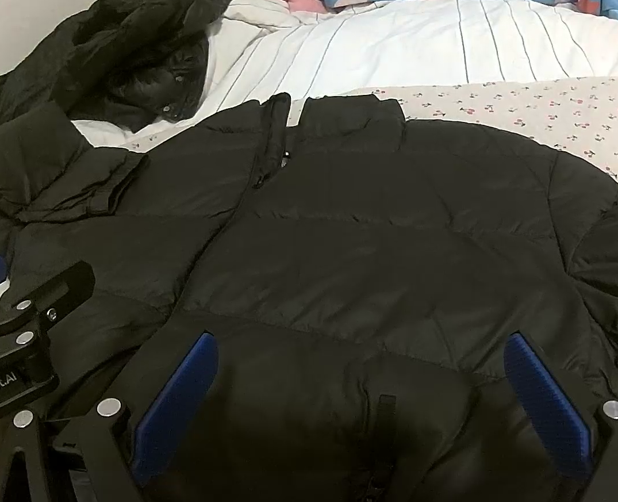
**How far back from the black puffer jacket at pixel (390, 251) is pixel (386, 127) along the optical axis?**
119 mm

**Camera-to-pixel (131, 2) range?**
508 mm

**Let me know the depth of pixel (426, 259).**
206 mm

